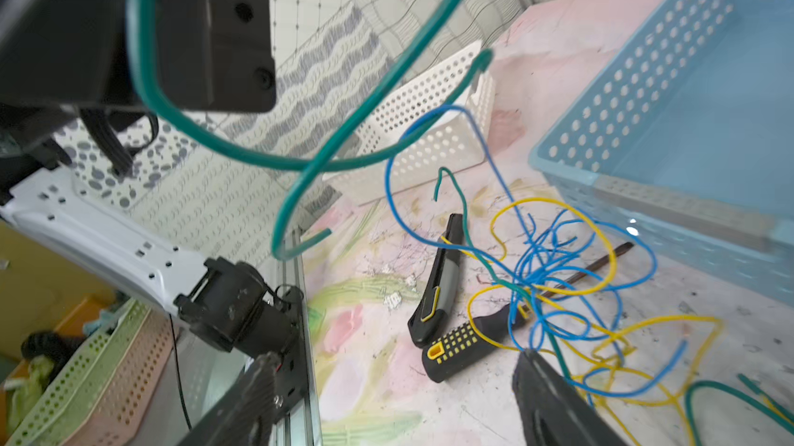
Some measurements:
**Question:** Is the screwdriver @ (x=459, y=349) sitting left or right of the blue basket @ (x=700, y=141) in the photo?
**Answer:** left

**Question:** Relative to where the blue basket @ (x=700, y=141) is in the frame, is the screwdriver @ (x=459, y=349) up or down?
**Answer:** down

